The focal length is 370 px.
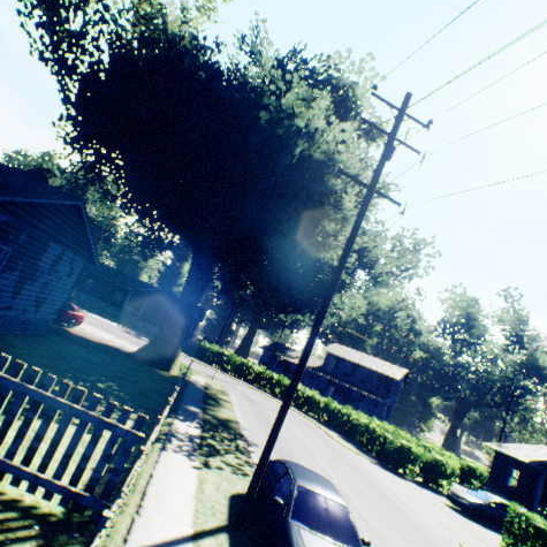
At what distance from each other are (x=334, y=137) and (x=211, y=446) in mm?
20570

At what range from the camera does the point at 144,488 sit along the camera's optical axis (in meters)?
7.87

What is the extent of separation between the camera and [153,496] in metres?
7.73

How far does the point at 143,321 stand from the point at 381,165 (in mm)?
47206

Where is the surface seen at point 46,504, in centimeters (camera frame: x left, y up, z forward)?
(387, -393, 602)

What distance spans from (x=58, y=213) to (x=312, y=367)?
145 ft

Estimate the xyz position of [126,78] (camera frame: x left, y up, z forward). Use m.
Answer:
(7.74, 10.17, 18.73)

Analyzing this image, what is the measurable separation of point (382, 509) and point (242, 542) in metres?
10.2

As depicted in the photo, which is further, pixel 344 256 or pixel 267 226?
pixel 267 226

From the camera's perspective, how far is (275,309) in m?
29.5

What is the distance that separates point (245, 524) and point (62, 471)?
447 centimetres

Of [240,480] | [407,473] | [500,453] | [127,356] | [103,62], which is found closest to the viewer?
[240,480]

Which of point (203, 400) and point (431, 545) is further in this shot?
point (203, 400)

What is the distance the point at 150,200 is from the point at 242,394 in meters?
17.5

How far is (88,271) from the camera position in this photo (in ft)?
178

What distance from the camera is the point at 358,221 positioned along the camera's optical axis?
32.1ft

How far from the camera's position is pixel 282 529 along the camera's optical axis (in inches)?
274

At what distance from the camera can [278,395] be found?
41.4 metres

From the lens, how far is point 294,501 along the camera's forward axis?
7.61m

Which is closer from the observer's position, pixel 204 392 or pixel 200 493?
pixel 200 493

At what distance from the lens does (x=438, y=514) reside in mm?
19113

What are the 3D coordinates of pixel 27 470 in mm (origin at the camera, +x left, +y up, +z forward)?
(4153, -3309, 5924)

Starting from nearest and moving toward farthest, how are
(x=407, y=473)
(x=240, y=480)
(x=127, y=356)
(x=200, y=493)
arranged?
1. (x=200, y=493)
2. (x=240, y=480)
3. (x=127, y=356)
4. (x=407, y=473)
